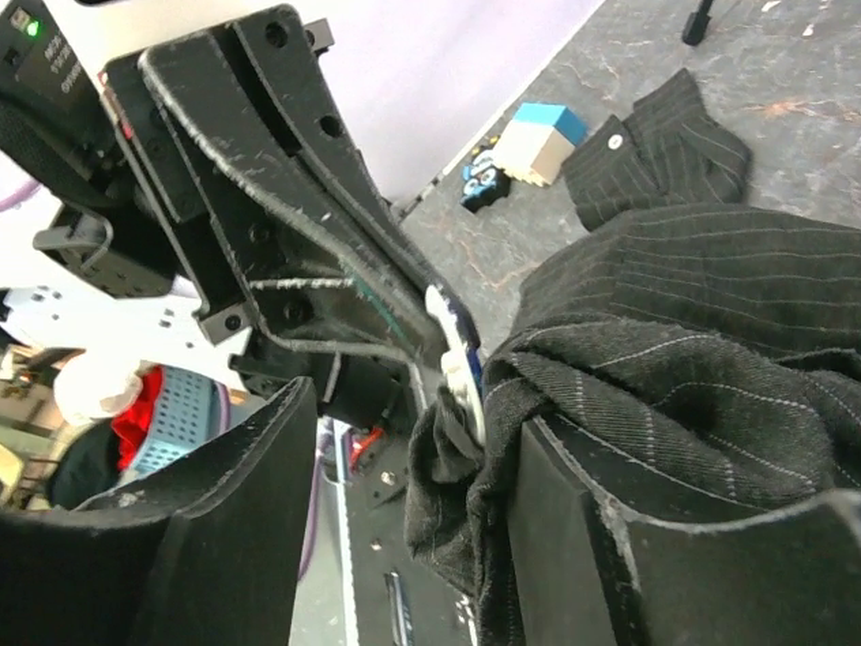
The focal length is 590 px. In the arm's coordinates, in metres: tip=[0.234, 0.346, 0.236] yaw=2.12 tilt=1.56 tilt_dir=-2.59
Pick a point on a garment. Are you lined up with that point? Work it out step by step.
Garment: pixel (661, 158)
Where the gripper would land if lowered straight down: (757, 565)
Gap right in the image ≈ 0.033 m (measured parallel to the ground, though from here the point appears left of the landing spot)
Gap up in the image ≈ 0.274 m
Image right, in the arm's axes = (cos(yaw), sin(yaw)) = (cos(2.12), sin(2.12)) = (-0.522, 0.853)
Image up, in the arm's axes = (-sin(yaw), cos(yaw)) = (-0.853, -0.522)
Move = gap right × image right + gap up × image up = 0.033 × (-0.522, 0.853) + 0.274 × (-0.853, -0.522) = (-0.251, -0.115) m
Goal = tip + move = (0.234, 0.346) + (-0.251, -0.115) = (-0.017, 0.231) m
Length of the move = √((-0.251)² + (-0.115)²) = 0.276 m
Lined up (within 0.02 m)? 0.276 ≥ 0.02, so no
